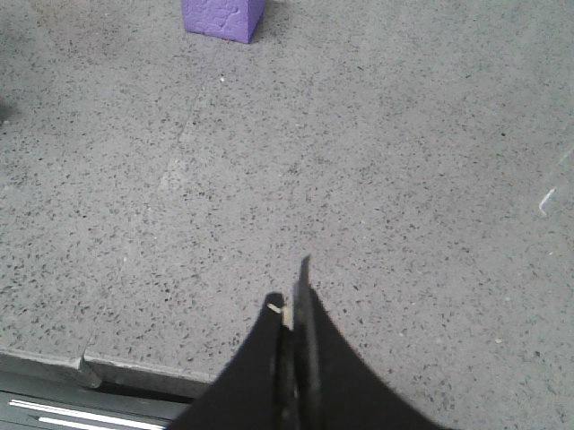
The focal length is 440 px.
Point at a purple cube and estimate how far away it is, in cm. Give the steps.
Location: (222, 18)
Opposite edges: (183, 21), (259, 21)
Size in pixels = 259 - 183 = 76 px
Physical size ≈ 6.7 cm
Depth = focal length · physical size / size in pixels = 440 · 6.7 / 76 = 38.8 cm
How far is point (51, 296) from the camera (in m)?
0.239
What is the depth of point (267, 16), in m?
0.421
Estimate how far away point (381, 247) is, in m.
0.273
